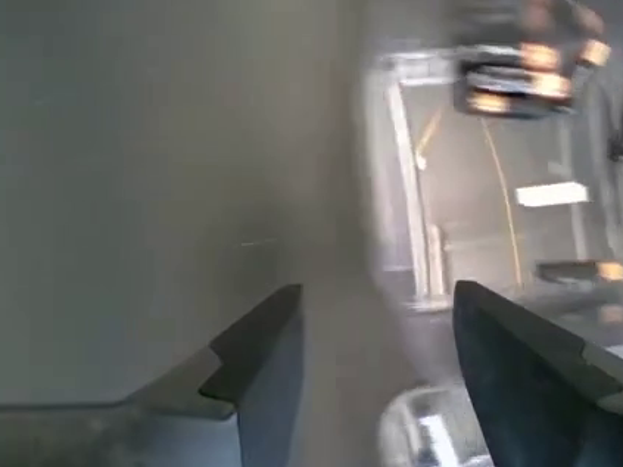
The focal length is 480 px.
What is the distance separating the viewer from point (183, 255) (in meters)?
0.255

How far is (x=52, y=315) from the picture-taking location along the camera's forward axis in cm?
25.1

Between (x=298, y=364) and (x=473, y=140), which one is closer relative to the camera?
(x=298, y=364)

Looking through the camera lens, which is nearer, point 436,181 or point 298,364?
point 298,364

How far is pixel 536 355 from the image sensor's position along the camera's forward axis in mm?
70

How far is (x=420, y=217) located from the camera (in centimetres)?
26.1

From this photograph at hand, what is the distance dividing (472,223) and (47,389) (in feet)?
0.790

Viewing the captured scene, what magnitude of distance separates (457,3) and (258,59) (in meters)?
0.115

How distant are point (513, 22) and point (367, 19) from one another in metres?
0.084

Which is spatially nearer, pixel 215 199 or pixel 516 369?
pixel 516 369

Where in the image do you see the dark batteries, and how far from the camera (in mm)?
(520, 75), 266 mm

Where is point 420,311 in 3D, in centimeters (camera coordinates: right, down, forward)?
(6.0, 4.3, 26.2)

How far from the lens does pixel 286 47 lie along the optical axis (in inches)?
10.11

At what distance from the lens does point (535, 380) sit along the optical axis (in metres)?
0.070

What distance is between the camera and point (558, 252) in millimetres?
268

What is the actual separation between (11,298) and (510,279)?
266mm

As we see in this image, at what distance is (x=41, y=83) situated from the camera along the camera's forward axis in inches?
9.79

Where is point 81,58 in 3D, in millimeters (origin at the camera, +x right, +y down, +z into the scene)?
(-117, -90, 250)
